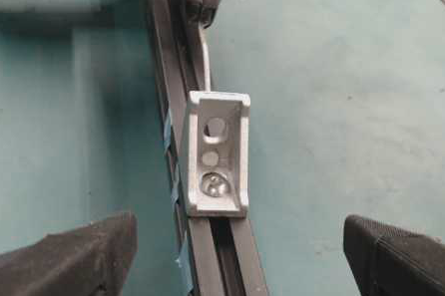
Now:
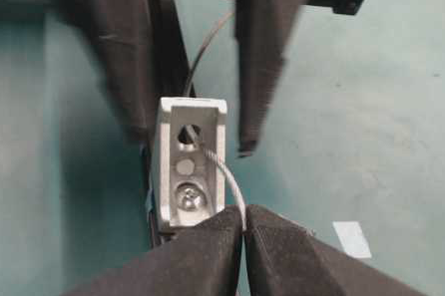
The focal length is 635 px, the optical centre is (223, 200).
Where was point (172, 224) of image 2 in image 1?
[199, 208]
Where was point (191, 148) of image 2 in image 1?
[215, 140]
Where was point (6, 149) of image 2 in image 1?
[38, 150]
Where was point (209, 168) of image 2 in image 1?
[232, 160]
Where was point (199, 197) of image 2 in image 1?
[223, 185]
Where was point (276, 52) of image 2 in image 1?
moved
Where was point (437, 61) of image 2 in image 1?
[443, 77]
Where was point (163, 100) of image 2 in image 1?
[192, 93]
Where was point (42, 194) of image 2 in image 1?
[72, 190]
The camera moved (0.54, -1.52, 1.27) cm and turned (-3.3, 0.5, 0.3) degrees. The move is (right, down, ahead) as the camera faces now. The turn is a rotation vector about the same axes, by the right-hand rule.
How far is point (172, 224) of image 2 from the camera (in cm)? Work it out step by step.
Match in image 1: (199, 208)
Lens distortion: small
Corrected for the turn = (199, 208) rotated by (3.3, -0.5, -0.3) degrees = (193, 172)
Parallax in y = 172 - 224 = -52 px
Pixels from centre = 172 - 200 = -28 px
Depth = (focal length * move down - pixels from centre * move ahead) / parallax = (635 * (-1.52) - (-28) * 1.27) / (-52) = (-965.2 - (-35.56)) / (-52) = -929.64 / (-52) = 17.9 cm
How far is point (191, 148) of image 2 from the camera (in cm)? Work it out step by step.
Match in image 1: (215, 140)
Lens distortion: small
Corrected for the turn = (215, 140) rotated by (3.3, -0.5, -0.3) degrees = (209, 103)
Parallax in y = 103 - 148 = -45 px
Pixels from centre = 103 - 200 = -97 px
Depth = (focal length * move down - pixels from centre * move ahead) / parallax = (635 * (-1.52) - (-97) * 1.27) / (-45) = (-965.2 - (-123.19)) / (-45) = -842.01 / (-45) = 18.7 cm
